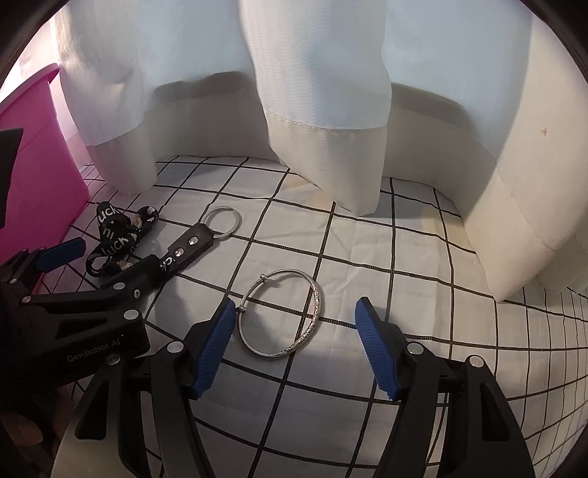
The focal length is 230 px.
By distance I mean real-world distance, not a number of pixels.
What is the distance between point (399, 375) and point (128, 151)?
9.76 inches

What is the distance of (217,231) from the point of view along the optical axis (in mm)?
154

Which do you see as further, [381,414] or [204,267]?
[204,267]

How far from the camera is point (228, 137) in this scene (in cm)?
19.5

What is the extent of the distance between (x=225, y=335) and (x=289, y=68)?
0.443ft

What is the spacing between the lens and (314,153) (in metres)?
0.13

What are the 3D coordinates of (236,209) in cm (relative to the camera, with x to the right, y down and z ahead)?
(-4.5, -3.2, 16.6)

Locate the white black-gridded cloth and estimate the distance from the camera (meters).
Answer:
(422,294), 0.123 meters

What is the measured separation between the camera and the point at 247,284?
13.2cm

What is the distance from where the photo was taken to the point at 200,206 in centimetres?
17.0

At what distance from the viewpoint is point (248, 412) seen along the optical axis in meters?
0.09

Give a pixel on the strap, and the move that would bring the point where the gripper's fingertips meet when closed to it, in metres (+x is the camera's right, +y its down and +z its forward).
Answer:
(118, 235), offset (-0.125, -0.047, -0.006)

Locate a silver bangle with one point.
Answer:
(281, 314)

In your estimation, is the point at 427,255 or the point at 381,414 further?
the point at 427,255

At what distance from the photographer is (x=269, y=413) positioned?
0.300ft

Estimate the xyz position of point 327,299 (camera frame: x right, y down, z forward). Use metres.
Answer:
(0.018, 0.027, 0.126)

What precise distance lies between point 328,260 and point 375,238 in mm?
38

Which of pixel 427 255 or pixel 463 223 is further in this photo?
pixel 463 223

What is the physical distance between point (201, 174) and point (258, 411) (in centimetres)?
19.8

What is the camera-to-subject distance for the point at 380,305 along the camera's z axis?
122 mm
